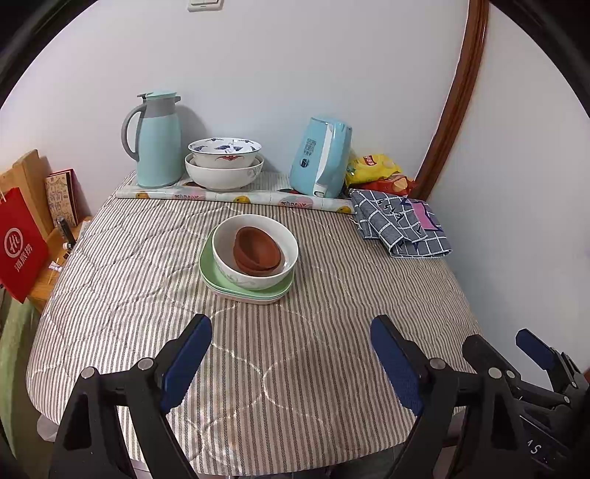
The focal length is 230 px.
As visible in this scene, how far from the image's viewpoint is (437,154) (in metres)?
0.621

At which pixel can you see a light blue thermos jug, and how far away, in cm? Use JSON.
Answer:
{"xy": [157, 140], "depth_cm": 40.6}

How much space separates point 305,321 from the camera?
0.325m

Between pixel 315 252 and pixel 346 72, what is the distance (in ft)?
1.679

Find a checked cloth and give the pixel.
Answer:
(402, 225)

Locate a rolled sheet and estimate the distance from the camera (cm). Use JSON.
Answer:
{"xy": [236, 195], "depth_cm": 48.1}

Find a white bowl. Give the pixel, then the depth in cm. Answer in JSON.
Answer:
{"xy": [225, 244], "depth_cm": 31.5}

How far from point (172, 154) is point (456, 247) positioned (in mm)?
867

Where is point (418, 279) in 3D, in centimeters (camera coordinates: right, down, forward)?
(28.0, 5.2, 44.2)

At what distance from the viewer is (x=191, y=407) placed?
0.205 m

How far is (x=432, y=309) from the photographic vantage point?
1.276ft

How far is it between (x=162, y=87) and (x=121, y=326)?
0.586 metres

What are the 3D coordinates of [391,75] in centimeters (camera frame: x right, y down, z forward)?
(29.4, -53.3, 46.1)

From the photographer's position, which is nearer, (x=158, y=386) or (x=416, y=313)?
(x=158, y=386)

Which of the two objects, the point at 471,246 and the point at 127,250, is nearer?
the point at 127,250

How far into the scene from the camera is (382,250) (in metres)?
0.485

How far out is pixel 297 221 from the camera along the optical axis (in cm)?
49.3

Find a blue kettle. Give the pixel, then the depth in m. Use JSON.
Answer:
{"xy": [321, 158], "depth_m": 0.492}

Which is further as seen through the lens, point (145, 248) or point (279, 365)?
point (145, 248)

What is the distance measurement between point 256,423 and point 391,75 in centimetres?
84.2

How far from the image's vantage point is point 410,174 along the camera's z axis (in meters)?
0.721

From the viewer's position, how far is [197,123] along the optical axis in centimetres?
51.0
